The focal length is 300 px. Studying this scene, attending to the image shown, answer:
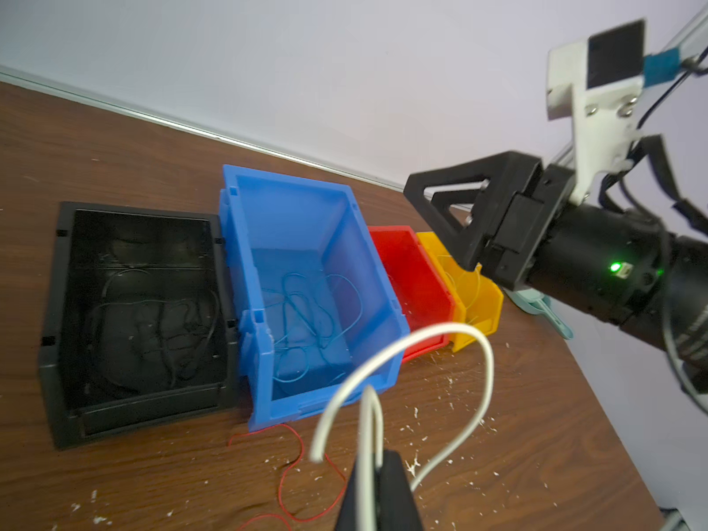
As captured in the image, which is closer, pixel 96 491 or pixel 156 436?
pixel 96 491

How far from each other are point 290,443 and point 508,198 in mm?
292

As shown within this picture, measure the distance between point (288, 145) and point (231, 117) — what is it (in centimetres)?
10.2

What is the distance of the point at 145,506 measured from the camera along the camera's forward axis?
0.776ft

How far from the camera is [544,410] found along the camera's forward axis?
492mm

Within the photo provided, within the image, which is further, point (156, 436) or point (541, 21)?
point (541, 21)

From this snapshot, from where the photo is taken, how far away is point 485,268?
0.557 ft

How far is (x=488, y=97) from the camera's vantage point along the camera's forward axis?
60.6 centimetres

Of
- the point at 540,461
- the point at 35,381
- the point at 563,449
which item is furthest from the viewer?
the point at 563,449

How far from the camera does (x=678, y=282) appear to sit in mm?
126

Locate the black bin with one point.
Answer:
[48,299]

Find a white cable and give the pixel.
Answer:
(455, 328)

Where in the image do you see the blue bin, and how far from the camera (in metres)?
(266,350), 0.233 metres

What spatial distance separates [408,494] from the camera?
2.65 inches

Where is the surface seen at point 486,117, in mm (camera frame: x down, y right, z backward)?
(-295, 288, -642)

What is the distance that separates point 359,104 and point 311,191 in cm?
27.6

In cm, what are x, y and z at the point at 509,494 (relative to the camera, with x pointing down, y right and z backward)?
(29.1, 21.3, -37.0)

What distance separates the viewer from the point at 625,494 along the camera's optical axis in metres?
0.461

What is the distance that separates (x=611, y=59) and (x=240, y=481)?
1.286 feet

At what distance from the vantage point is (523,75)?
582 millimetres
